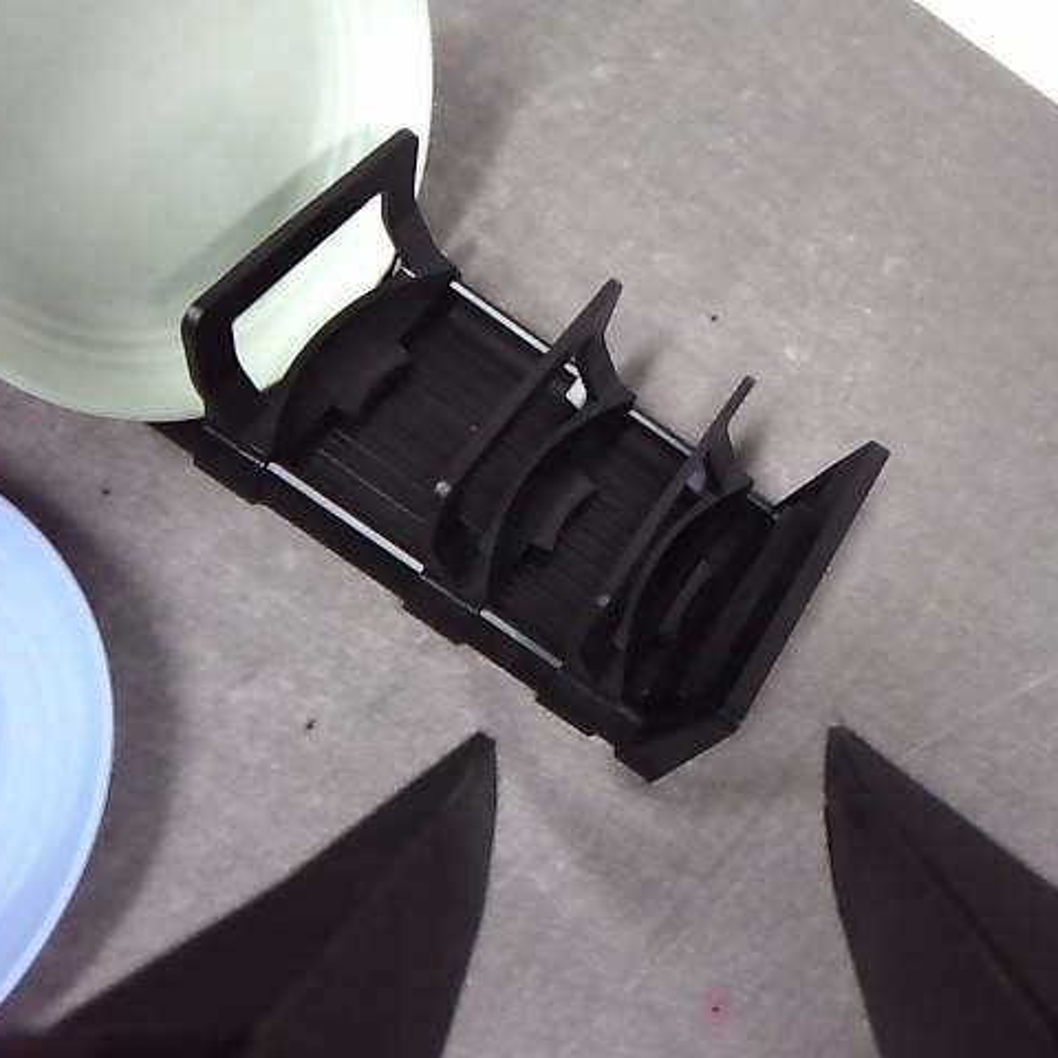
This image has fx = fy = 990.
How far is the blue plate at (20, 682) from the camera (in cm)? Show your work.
Real size ≈ 12.3 cm
Opposite edges: (24, 519), (24, 973)
Apparent size = 973 - 519 = 454 px
Depth = focal length · real size / apparent size = 990 · 12.3 / 454 = 26.8 cm
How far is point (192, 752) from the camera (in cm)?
30.2
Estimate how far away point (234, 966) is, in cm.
7.4
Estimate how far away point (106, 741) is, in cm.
27.3
